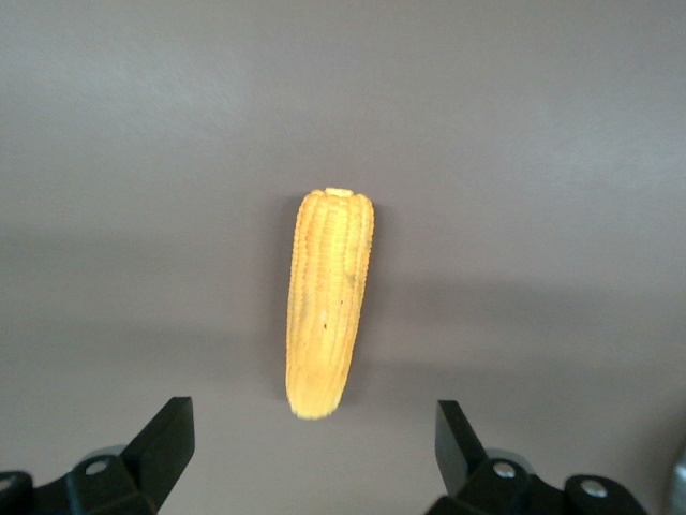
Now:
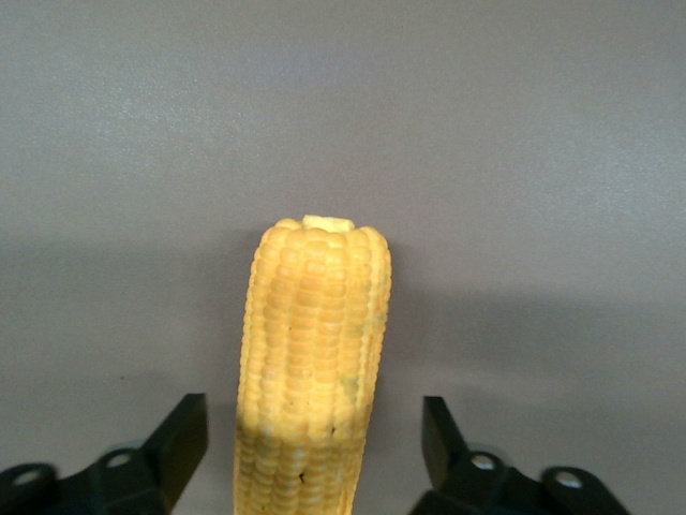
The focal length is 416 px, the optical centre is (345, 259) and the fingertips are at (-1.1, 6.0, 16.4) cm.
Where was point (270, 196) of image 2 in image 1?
[303, 176]
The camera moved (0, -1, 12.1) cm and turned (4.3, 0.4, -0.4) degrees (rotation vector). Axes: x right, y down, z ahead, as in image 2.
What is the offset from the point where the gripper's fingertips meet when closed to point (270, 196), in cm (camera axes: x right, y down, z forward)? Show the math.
Same point in image 1: (303, 176)
Lens distortion: small
Without the rotation = (303, 176) rotated by (-4.3, -0.4, 0.4) degrees = (301, 208)
Disparity in x = 301 - 270 = 31 px
Pixels from centre = 301 - 345 = -44 px
Depth = (focal length * move right - pixels from centre * move ahead) / disparity = (416 * 0 - (-44) * 12.1) / 31 = (0 - (-532.4)) / 31 = 532.4 / 31 = 17.2 cm
Right of the camera = (x - centre x) * depth / focal length = (270 - 345) * 17.2 / 416 = -3.1 cm
Down from the camera = (y - centre y) * depth / focal length = (196 - 259) * 17.2 / 416 = -2.6 cm
Offset = (right, down, depth) - fingertips = (-3.1, -2.6, 17.2) - (-1.1, 6.0, 16.4) = (-2.0, -8.6, 0.8) cm
Would closing now pinch that exact spot? no
